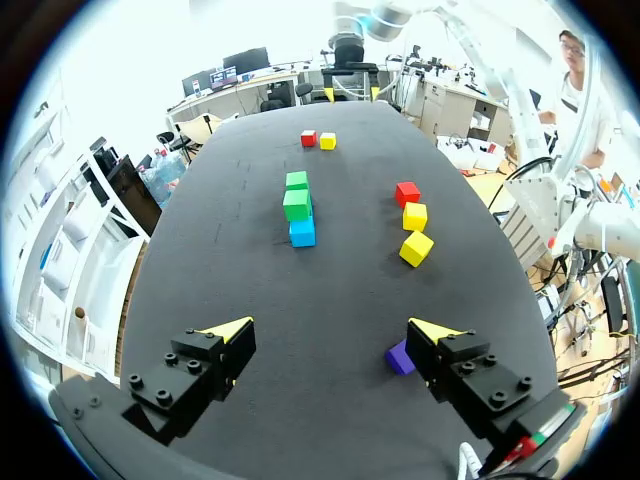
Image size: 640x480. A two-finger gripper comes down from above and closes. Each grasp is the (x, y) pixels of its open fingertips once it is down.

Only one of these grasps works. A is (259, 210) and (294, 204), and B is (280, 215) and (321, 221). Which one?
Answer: B

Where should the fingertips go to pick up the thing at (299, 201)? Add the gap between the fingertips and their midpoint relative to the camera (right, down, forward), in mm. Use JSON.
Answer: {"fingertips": [[280, 222], [319, 216]], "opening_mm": 53, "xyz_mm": [-40, -34, 281]}

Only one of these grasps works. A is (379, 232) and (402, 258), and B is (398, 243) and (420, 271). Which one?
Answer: B

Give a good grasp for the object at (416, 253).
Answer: [[399, 244], [428, 261]]

